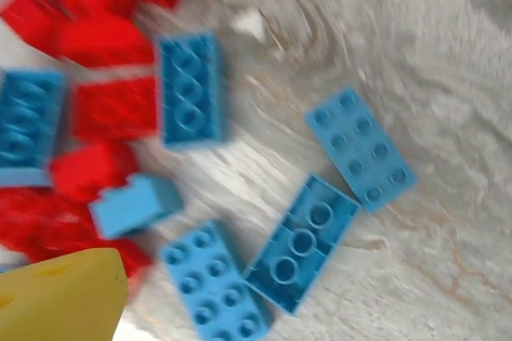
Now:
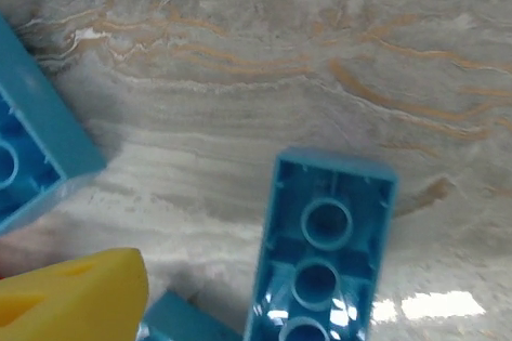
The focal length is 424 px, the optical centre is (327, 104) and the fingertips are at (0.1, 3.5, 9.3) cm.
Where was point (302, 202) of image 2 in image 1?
[312, 199]
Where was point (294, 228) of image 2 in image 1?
[303, 211]
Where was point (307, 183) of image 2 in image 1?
[319, 191]
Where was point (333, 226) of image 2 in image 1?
[321, 221]
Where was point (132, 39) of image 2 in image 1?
[271, 93]
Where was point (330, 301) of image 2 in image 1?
[304, 256]
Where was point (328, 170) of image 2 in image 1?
[332, 190]
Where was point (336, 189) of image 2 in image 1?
[331, 203]
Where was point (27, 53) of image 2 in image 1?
[223, 75]
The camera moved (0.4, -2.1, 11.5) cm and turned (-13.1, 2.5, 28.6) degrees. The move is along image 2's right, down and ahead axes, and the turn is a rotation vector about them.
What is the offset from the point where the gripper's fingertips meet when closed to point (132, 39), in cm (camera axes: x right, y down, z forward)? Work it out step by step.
Same point in image 1: (271, 93)
Lens distortion: small
Without the rotation = (271, 93) rotated by (13.1, -2.5, -28.6) degrees = (229, 32)
Disparity in x = 229 - 132 = 97 px
Pixels from centre = 229 - 327 = -98 px
Depth = (focal length · move right - pixels from centre · move ahead) / disparity = (424 · 0.4 - (-98) · 11.5) / 97 = (169.6 - (-1127)) / 97 = 1296.6 / 97 = 13.4 cm
Right of the camera = (x - centre x) · depth / focal length = (132 - 327) · 13.4 / 424 = -6.2 cm
Down from the camera = (y - centre y) · depth / focal length = (39 - 104) · 13.4 / 424 = -2.1 cm
From the fingertips = (right, down, depth) - fingertips = (-6.2, -2.1, 13.4) - (0.1, 3.5, 9.3) = (-6.3, -5.6, 4.1) cm
Between the fingers? no
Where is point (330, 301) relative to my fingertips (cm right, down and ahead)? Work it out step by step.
Same point in image 1: (304, 256)
Lens distortion: small
Without the rotation = (304, 256) rotated by (13.1, -2.5, -28.6) degrees = (336, 154)
Disparity in y = 154 - 301 = -147 px
Pixels from centre = 154 - 104 = 50 px
Depth = (focal length · move down - pixels from centre · move ahead) / disparity = (424 · (-2.1) - 50 · 11.5) / (-147) = (-890.4 - 575) / (-147) = -1465.4 / (-147) = 10.0 cm
Right of the camera = (x - centre x) · depth / focal length = (330 - 327) · 10.0 / 424 = 0.1 cm
Down from the camera = (y - centre y) · depth / focal length = (301 - 104) · 10.0 / 424 = 4.6 cm
From the fingertips = (right, down, depth) - fingertips = (0.1, 4.6, 10.0) - (0.1, 3.5, 9.3) = (0.0, 1.1, 0.7) cm
Between the fingers? maybe
